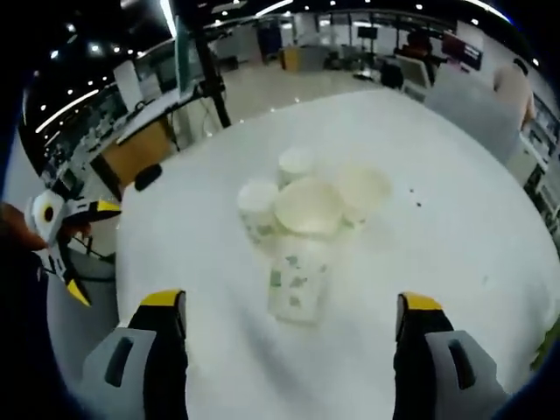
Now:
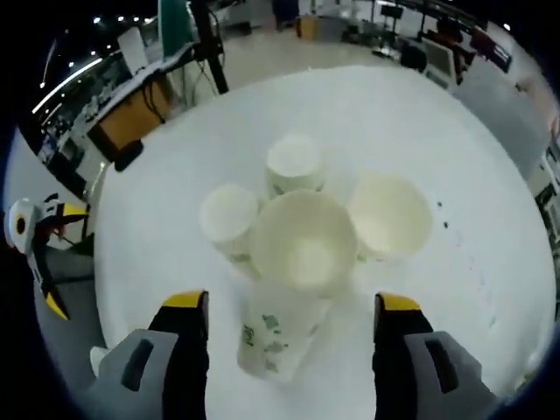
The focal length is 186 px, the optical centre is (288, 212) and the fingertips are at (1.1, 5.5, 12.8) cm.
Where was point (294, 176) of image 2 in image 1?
[297, 172]
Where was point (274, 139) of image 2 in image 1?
[279, 153]
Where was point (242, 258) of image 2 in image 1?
[268, 230]
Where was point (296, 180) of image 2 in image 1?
[299, 174]
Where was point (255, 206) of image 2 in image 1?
[276, 189]
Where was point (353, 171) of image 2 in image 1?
[340, 168]
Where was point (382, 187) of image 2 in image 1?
[355, 172]
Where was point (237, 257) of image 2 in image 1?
[264, 229]
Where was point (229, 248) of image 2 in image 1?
[260, 220]
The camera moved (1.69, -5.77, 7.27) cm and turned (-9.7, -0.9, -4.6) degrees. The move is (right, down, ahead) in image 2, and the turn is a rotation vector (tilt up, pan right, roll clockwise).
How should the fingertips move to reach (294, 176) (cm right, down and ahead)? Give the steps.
Match in image 1: (297, 172)
Lens distortion: small
Corrected for the turn = (297, 172) rotated by (9.7, 0.9, 4.6) degrees = (305, 138)
Parallax in y = 138 - 176 = -38 px
Pixels from centre = 138 - 212 = -74 px
Depth = (focal length * move down - pixels from centre * move ahead) / parallax = (186 * (-5.77) - (-74) * 7.27) / (-38) = (-1073.22 - (-537.98)) / (-38) = -535.24 / (-38) = 14.1 cm
Right of the camera = (x - centre x) * depth / focal length = (294 - 288) * 14.1 / 186 = 0.5 cm
Down from the camera = (y - centre y) * depth / focal length = (176 - 212) * 14.1 / 186 = -2.7 cm
From the fingertips = (right, down, depth) - fingertips = (0.5, -2.7, 14.1) - (1.1, 5.5, 12.8) = (-0.6, -8.2, 1.3) cm
Is that point where the fingertips would close? no
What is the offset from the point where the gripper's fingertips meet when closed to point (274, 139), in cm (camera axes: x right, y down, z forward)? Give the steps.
Match in image 1: (279, 153)
Lens distortion: too large to triangulate
Estimated depth ~ 28.2 cm
Right of the camera ~ -2.3 cm
Down from the camera ~ -11.7 cm
From the fingertips = (right, down, depth) - fingertips = (-2.3, -11.7, 28.2) - (1.1, 5.5, 12.8) = (-3.4, -17.2, 15.4) cm
Is that point where the fingertips would close? no
